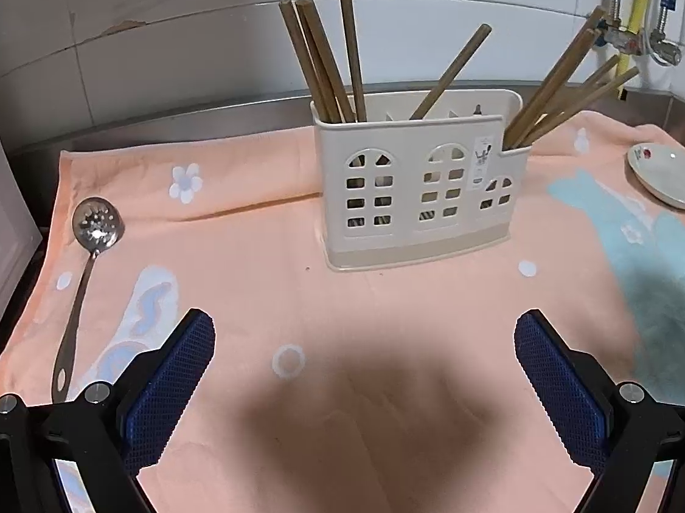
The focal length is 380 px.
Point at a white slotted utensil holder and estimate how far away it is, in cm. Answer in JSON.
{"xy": [426, 189], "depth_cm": 30.2}
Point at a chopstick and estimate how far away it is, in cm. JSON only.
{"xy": [483, 30], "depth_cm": 21.6}
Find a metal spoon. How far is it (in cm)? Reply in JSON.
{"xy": [98, 227], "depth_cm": 34.6}
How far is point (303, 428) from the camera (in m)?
0.212
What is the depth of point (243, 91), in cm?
39.7
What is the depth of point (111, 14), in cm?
30.1
